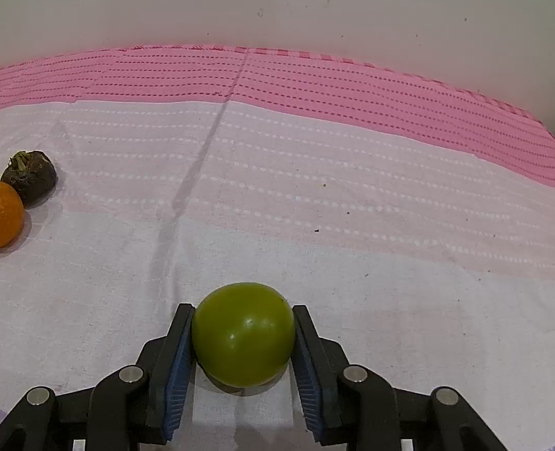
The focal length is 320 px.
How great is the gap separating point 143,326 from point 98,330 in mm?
21

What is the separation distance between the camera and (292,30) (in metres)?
0.325

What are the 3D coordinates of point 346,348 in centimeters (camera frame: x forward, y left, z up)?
(12.3, -2.9, -5.0)

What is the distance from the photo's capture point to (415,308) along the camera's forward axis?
140 millimetres

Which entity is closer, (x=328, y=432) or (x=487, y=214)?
(x=328, y=432)

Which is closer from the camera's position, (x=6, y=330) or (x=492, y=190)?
(x=6, y=330)

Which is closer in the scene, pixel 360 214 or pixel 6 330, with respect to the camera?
pixel 6 330

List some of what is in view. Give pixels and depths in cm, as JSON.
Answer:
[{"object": "dark fruit", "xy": [30, 178], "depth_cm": 14.0}, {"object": "green fruit", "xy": [242, 334], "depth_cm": 9.5}]

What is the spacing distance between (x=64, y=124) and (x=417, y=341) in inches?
11.20

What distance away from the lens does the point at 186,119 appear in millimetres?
221

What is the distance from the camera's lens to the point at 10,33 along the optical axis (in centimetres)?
27.6

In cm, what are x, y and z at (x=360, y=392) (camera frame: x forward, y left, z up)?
(7.1, -2.2, -4.2)

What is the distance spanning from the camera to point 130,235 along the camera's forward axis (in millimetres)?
146

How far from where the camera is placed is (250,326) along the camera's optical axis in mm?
96

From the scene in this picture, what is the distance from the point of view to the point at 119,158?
184 millimetres

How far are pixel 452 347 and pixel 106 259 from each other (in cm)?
17.1

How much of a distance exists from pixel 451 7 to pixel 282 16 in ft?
0.712

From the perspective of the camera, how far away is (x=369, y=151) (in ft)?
0.728
